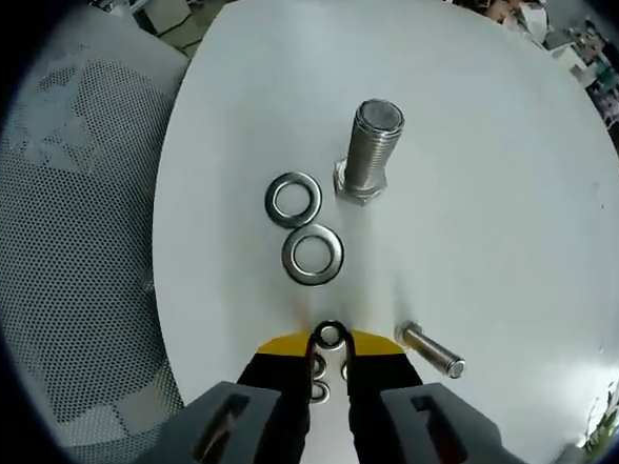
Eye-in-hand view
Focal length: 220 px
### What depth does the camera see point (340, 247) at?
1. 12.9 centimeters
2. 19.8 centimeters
1

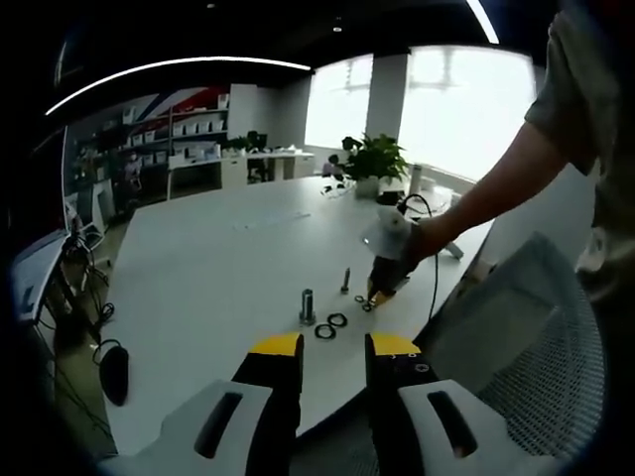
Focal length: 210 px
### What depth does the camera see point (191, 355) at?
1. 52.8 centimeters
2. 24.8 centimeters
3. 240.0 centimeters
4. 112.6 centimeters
2

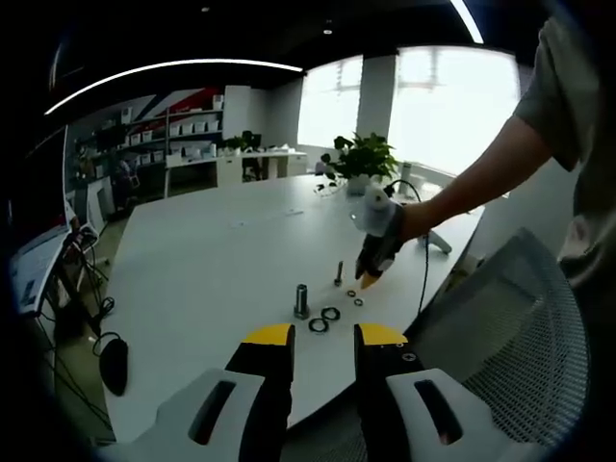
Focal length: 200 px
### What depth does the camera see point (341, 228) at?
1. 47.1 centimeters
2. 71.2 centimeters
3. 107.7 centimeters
2

